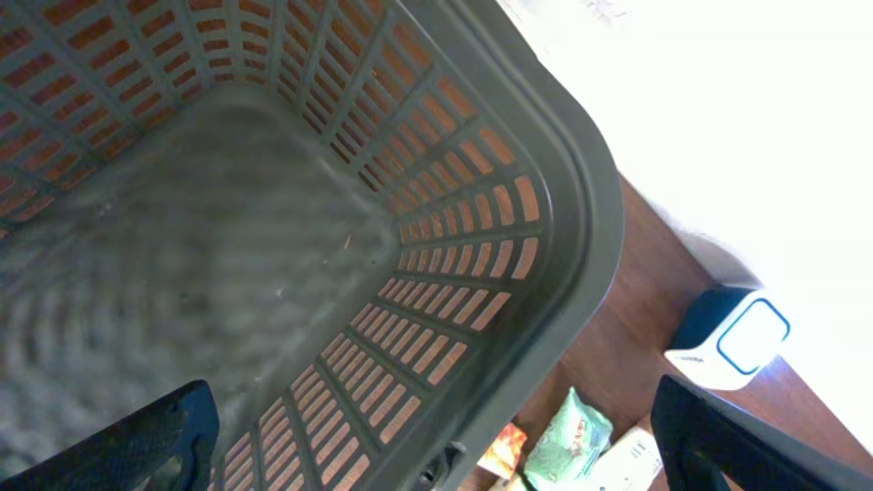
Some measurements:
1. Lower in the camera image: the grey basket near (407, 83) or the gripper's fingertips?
In the camera image, the gripper's fingertips appear lower than the grey basket near (407, 83).
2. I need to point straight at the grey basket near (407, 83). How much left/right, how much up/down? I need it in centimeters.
Before approaching the grey basket, the arm must first move 1.8cm left and 4.4cm up.
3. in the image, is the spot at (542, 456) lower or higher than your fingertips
The spot at (542, 456) is lower in the image.
